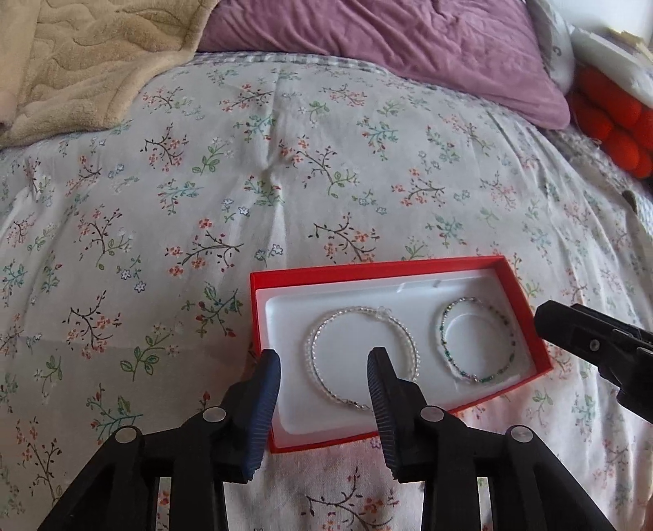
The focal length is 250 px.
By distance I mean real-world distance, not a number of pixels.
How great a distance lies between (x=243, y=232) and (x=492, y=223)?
24.8 centimetres

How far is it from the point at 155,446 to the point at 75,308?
0.187 metres

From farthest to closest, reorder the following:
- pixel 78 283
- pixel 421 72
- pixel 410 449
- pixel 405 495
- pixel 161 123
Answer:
1. pixel 421 72
2. pixel 161 123
3. pixel 78 283
4. pixel 405 495
5. pixel 410 449

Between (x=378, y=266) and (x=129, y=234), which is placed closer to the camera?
(x=378, y=266)

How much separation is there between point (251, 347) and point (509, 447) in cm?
16.2

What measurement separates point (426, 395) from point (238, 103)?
1.087 ft

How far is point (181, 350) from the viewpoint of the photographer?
171 mm

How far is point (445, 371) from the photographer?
162mm

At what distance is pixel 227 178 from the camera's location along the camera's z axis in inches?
10.37

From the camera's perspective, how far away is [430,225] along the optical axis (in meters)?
0.265

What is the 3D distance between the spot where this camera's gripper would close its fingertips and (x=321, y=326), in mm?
35

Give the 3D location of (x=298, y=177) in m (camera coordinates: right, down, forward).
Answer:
(-0.027, -0.090, 0.267)

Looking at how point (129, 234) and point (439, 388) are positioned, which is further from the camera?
point (129, 234)

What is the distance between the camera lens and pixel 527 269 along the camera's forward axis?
25.7 cm

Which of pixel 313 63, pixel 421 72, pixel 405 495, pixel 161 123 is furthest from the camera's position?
pixel 421 72

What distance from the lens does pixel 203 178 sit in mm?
261

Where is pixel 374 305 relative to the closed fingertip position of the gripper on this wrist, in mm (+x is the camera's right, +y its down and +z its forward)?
(29, -16, 48)

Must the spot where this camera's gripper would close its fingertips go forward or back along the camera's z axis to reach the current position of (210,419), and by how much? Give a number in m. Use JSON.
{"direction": "back", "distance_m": 0.058}

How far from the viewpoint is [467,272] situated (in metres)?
0.195

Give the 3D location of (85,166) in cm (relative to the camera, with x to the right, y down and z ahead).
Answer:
(-28.9, -12.9, 25.2)

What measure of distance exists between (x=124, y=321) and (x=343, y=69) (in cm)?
41.0

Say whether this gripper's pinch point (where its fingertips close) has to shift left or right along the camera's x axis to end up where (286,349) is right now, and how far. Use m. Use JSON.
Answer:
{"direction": "left", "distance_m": 0.021}

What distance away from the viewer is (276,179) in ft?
0.868

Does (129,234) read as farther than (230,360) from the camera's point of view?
Yes

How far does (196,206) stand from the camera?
23.5 centimetres

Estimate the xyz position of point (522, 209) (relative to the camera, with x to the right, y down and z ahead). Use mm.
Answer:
(238, -79, 301)

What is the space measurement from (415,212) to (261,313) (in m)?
0.183
